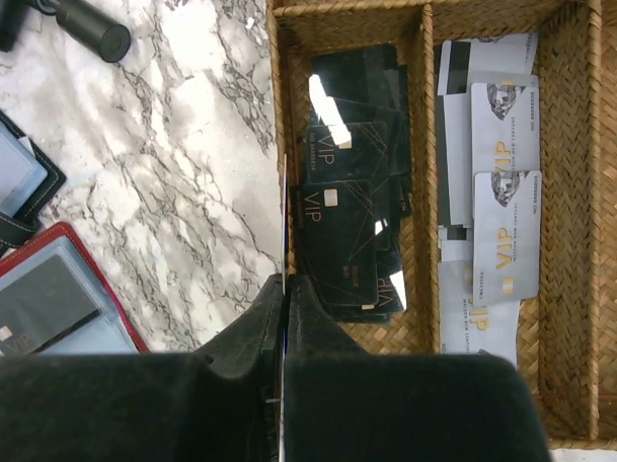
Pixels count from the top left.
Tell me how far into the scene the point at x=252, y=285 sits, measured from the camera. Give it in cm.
29.2 centimeters
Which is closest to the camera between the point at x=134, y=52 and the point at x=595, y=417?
the point at x=595, y=417
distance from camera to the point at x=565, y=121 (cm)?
23.7 centimeters
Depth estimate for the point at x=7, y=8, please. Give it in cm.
27.5 centimeters
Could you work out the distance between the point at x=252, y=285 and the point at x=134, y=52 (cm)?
19.0 centimeters
